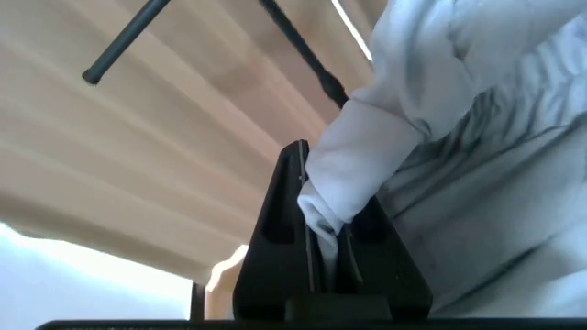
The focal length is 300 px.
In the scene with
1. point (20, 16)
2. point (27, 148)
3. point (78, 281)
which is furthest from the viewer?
point (78, 281)

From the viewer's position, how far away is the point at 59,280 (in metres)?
1.20

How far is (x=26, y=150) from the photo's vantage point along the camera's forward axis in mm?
867

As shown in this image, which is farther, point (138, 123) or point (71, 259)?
point (71, 259)

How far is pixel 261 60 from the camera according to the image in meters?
0.74

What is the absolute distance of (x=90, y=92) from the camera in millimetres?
748

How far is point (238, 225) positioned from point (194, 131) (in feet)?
1.82

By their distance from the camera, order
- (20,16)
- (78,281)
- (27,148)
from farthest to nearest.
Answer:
(78,281)
(27,148)
(20,16)

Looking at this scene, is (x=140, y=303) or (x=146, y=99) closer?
(x=146, y=99)

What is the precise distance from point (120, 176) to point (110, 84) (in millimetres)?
355

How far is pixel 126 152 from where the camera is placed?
905 millimetres

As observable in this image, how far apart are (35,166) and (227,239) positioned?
30.02 inches

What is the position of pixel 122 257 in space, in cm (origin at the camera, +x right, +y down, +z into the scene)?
(-78.4, 43.3, 139.7)

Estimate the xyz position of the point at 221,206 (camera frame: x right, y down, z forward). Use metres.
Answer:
(-0.267, 0.163, 1.179)

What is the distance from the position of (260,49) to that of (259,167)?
1.407 feet

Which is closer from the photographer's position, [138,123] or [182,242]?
[138,123]

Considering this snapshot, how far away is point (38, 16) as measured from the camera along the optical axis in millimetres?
616

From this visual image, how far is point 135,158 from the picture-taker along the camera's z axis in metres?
0.93

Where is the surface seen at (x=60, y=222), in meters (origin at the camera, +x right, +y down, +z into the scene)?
(-0.885, 0.221, 1.145)

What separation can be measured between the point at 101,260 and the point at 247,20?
1270 millimetres

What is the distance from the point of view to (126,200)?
107.7 cm

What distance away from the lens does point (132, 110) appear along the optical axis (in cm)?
80.1

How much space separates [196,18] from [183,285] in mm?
1382
